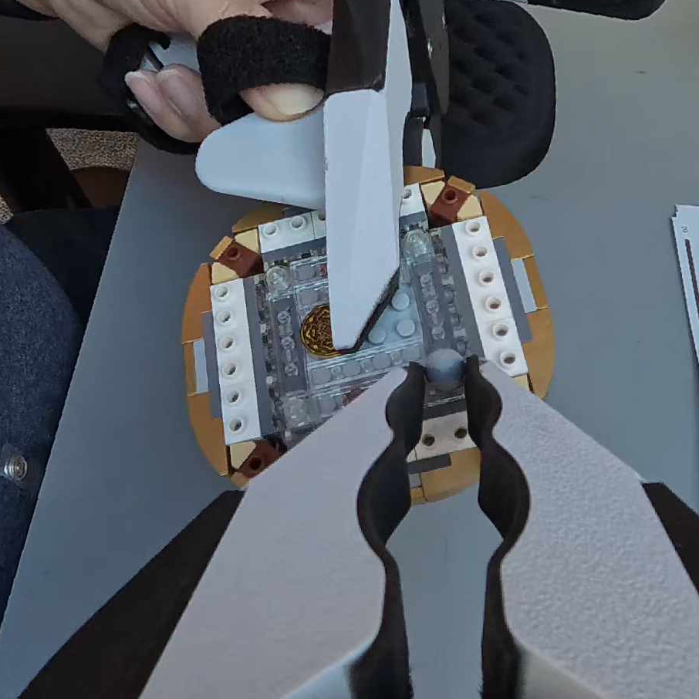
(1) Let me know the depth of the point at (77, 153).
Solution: 1228 mm
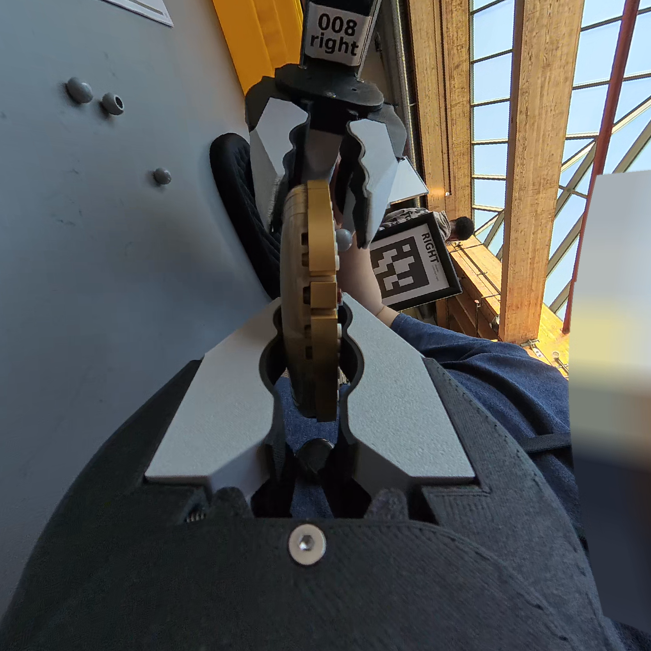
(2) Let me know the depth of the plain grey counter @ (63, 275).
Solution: 126 mm
